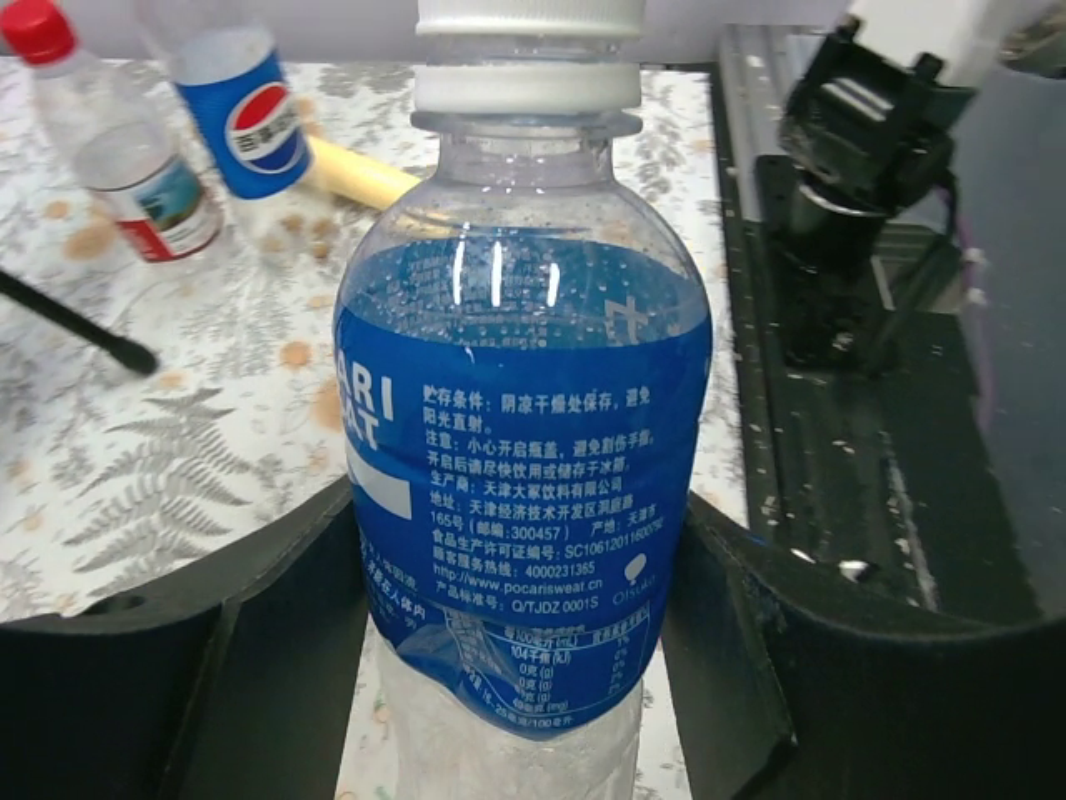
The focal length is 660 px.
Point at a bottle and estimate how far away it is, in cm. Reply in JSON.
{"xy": [523, 315], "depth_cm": 8.2}
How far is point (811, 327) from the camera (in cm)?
41.9
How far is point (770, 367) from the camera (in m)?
0.41
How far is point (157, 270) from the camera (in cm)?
46.7
